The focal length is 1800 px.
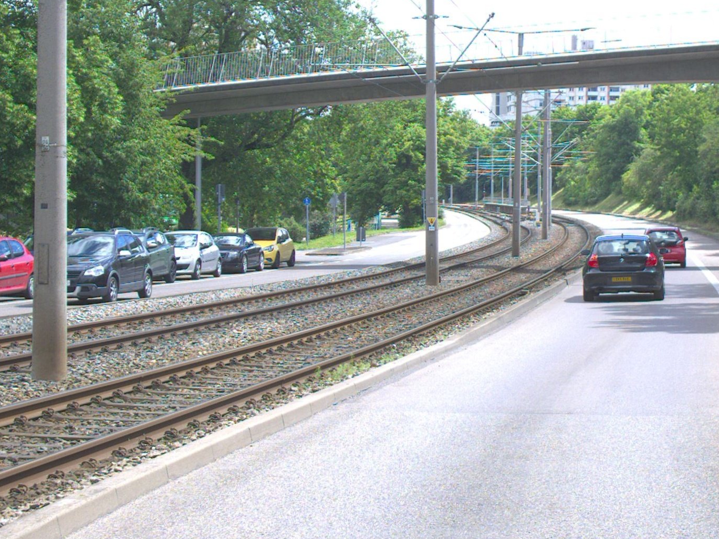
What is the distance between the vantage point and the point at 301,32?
7392 cm

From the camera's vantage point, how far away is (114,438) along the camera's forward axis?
14430 millimetres

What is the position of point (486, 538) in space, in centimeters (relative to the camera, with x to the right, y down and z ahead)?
(62, 131, 882)

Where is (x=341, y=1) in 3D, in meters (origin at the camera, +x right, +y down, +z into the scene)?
(-0.74, -10.81, 72.84)

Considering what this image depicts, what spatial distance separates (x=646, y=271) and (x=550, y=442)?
24623mm

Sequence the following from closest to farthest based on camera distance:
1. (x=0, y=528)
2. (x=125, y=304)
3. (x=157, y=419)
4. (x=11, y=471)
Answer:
(x=0, y=528), (x=11, y=471), (x=157, y=419), (x=125, y=304)

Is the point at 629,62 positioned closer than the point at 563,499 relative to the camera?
No

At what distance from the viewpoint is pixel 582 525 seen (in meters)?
9.20

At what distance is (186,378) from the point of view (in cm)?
1953

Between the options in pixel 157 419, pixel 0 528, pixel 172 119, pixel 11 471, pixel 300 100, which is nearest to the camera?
pixel 0 528

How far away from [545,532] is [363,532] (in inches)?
35.6

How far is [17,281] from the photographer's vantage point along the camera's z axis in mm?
38814

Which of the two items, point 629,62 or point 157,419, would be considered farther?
point 629,62

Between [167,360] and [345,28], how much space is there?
51949 mm

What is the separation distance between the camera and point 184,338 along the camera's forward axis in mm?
26476

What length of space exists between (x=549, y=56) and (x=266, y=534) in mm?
55524

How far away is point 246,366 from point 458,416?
7.36m

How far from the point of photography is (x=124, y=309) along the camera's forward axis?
1255 inches

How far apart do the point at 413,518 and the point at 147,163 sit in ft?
160

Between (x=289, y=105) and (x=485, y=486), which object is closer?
(x=485, y=486)

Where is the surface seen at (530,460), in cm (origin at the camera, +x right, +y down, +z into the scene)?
(111, 123, 1170)

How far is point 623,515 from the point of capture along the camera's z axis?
9.52 meters

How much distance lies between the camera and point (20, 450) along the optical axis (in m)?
13.5
